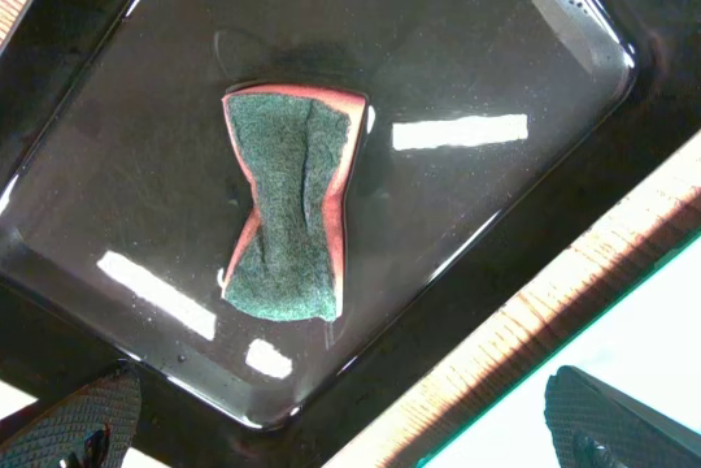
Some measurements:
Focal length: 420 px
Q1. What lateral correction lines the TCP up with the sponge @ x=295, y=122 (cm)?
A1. 1.6 centimetres left

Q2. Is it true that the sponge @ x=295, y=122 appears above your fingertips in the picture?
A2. yes

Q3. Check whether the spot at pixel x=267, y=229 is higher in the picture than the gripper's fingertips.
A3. yes

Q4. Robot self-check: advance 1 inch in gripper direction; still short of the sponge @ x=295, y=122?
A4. yes

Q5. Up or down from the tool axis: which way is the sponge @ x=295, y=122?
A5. up

